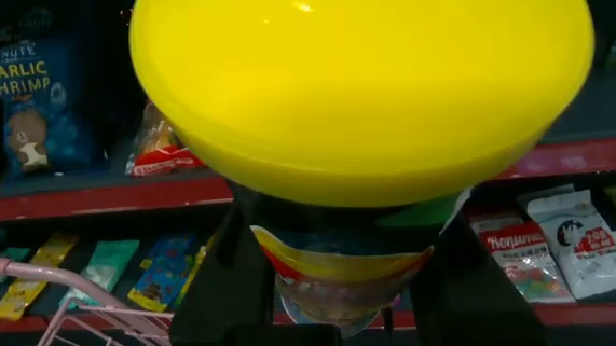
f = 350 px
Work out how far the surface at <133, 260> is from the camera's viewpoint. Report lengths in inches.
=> 38 in.
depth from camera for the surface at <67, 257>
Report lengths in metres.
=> 1.03 m.
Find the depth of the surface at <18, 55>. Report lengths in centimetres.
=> 62 cm.
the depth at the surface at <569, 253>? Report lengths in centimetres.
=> 72 cm.
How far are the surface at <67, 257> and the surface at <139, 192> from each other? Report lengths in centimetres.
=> 70 cm.
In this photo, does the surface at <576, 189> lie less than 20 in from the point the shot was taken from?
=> Nope.
